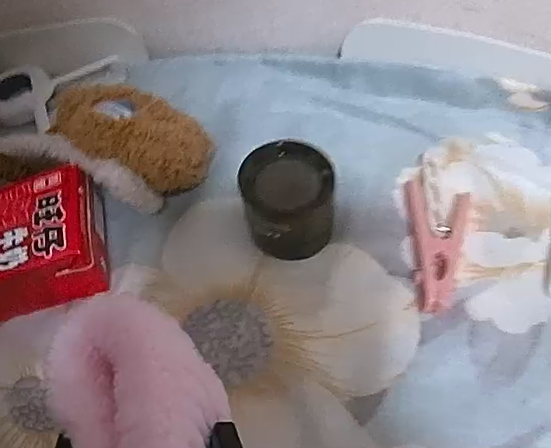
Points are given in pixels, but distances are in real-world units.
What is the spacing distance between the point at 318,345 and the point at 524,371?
7.6cm

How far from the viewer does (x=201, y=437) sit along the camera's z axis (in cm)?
9.4

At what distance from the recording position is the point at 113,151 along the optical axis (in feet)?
0.565

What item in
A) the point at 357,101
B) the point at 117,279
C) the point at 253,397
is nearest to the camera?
the point at 253,397

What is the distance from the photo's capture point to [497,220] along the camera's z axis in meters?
0.178

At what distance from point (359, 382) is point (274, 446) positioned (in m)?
0.034

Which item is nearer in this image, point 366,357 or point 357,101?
point 366,357

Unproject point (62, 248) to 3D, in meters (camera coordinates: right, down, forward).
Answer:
(-0.074, 0.008, 0.156)

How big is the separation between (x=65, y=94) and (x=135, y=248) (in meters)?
0.072

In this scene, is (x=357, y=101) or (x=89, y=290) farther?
(x=357, y=101)

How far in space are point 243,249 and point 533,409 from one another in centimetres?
12.0

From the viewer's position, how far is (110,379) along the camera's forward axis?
98 mm

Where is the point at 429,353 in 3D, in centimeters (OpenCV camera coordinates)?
(5.4, 4.0, 15.3)

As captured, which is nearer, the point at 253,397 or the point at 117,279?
the point at 253,397

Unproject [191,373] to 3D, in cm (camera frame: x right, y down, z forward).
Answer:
(-1.8, 3.4, 10.4)

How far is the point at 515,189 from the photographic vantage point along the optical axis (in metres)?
0.185

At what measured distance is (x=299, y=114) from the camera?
211 mm

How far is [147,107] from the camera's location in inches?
7.12

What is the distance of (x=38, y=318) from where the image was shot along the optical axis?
0.169 metres

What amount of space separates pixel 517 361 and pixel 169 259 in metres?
0.134

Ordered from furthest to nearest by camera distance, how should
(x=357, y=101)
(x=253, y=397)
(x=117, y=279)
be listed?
(x=357, y=101) > (x=117, y=279) > (x=253, y=397)

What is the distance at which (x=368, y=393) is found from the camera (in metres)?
0.146
